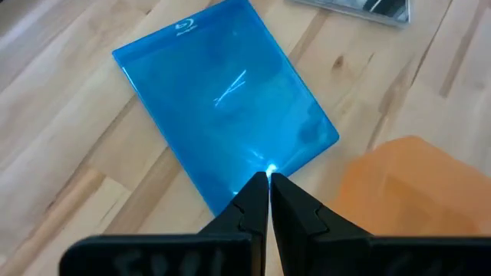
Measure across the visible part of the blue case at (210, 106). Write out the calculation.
True size ≈ 13.5 cm
Edges: (164, 136), (287, 59)
Size in pixels = √((287 − 164)² + (136 − 59)²) = 145 px
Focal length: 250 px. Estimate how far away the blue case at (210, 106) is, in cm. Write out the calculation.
Depth = focal length × true size ÷ size in pixels = 250 × 13.5 ÷ 145 = 23.3 cm
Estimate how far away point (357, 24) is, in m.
0.27
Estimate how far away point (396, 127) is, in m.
0.26
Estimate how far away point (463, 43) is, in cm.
29.6
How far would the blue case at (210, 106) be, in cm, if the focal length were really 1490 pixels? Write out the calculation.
Depth = focal length × true size ÷ size in pixels = 1490 × 13.5 ÷ 145 = 138.7 cm
